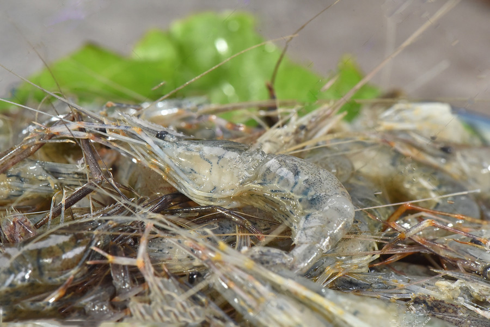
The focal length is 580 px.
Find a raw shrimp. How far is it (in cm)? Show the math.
Location: (249, 185)
Opposite edges: (50, 130), (349, 226)
Size in the image = sqrt((349 - 50)^2 + (226 - 130)^2) = 314 px
True size: about 4.5 cm
Depth = focal length * true size / size in the image = 580 * 4.5 / 314 = 8.3 cm
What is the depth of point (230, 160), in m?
0.084
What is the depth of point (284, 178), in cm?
8.2
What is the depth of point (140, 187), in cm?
9.2
